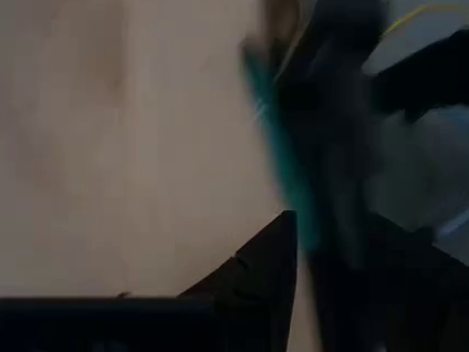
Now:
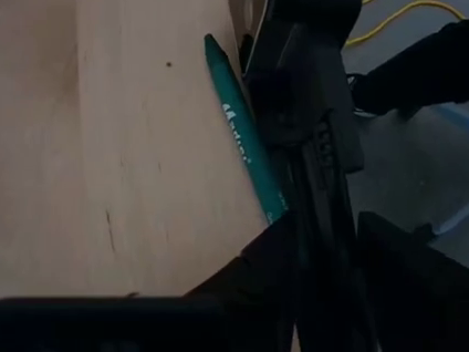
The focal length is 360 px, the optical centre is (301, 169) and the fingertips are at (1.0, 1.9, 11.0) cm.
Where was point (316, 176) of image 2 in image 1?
[338, 176]
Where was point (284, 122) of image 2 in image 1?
[311, 119]
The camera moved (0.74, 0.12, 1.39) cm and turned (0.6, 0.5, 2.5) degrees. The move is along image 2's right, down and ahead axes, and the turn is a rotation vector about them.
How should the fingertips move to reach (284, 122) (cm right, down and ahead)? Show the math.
In image 1: (311, 119)
Lens distortion: small
Without the rotation = (311, 119) rotated by (-0.6, -0.5, -2.5) degrees = (306, 123)
Disparity in x = 306 - 284 = 22 px
Pixels from centre = 306 - 301 = 5 px
Depth = (focal length × move right - pixels from centre × move ahead) / disparity = (360 × 0.74 - 5 × 1.39) / 22 = (266.4 - 6.95) / 22 = 259.45 / 22 = 11.8 cm
Right of the camera = (x - centre x) × depth / focal length = (284 - 301) × 11.8 / 360 = -0.6 cm
Down from the camera = (y - centre y) × depth / focal length = (122 - 169) × 11.8 / 360 = -1.5 cm
Offset = (right, down, depth) - fingertips = (-0.6, -1.5, 11.8) - (1.0, 1.9, 11.0) = (-1.6, -3.4, 0.8) cm
Is that point where the fingertips would close? no
